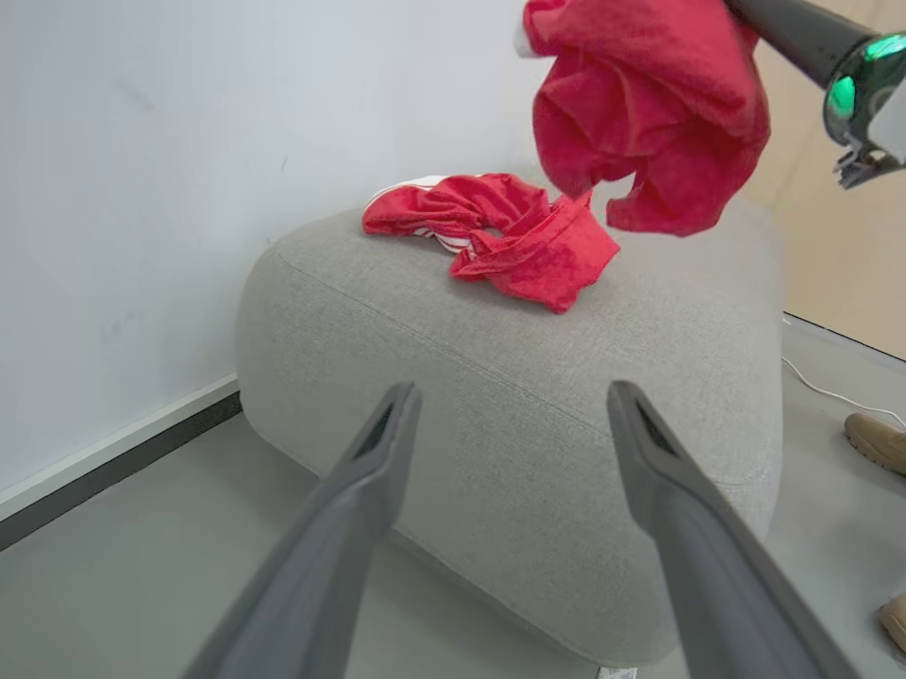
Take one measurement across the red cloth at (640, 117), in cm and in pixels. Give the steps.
True span ≈ 11.0 cm
Opposite edges: (533, 117), (767, 117)
Apparent span = 767 - 533 = 234 px
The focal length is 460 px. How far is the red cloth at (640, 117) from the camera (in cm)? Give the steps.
Distance from the camera = focal length * true span / apparent span = 460 * 11.0 / 234 = 21.6 cm
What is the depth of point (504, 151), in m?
1.033
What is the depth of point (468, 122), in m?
0.863
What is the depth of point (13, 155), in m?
0.345
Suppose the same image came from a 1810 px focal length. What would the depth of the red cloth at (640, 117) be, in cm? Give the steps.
Distance from the camera = focal length * true span / apparent span = 1810 * 11.0 / 234 = 85.1 cm
